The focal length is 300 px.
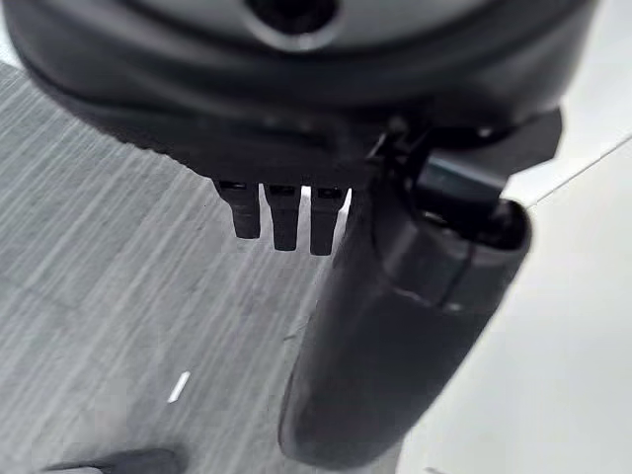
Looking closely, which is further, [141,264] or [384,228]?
[141,264]

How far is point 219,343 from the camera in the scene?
0.662 metres

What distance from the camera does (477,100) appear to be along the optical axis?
48 millimetres

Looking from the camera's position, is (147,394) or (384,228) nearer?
(384,228)

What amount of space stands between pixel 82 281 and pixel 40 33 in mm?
797

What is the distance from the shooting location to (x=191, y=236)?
0.756 meters

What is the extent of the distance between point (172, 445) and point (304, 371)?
2.174ft

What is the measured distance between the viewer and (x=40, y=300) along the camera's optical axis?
62.4 centimetres

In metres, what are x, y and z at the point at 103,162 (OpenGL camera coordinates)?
(-0.592, 0.224, -0.786)

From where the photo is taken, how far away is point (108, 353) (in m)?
0.607

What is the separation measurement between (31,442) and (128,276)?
1.103 feet

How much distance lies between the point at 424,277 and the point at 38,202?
0.959 metres

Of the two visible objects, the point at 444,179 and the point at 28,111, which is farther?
the point at 28,111

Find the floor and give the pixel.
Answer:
[109, 295]

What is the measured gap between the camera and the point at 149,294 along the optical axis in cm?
67.4

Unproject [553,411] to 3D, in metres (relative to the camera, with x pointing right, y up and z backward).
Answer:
(0.244, -0.178, -0.324)

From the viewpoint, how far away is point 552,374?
1.124 feet

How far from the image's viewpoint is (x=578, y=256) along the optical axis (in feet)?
1.201
